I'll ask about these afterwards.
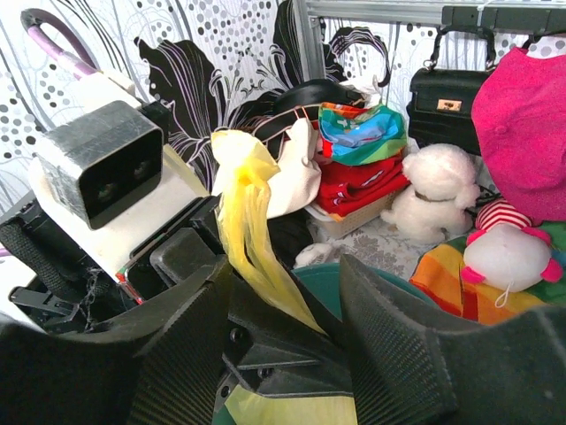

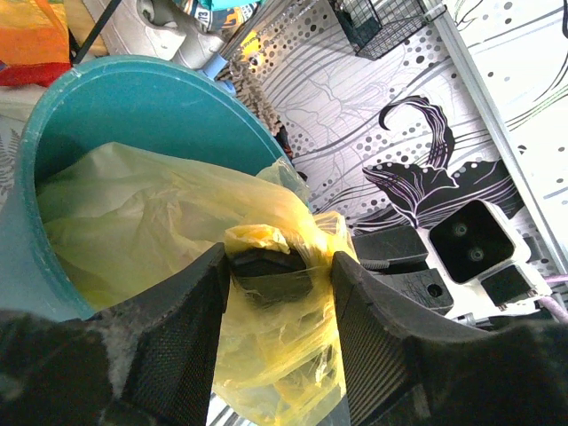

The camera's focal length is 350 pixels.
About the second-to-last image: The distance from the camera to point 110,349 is 0.047 m.
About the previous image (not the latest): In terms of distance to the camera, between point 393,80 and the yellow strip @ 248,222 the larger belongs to point 393,80.
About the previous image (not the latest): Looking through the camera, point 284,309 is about 0.145 m away.
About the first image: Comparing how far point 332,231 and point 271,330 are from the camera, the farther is point 332,231.
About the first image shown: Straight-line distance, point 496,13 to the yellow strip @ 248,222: 0.574 m.
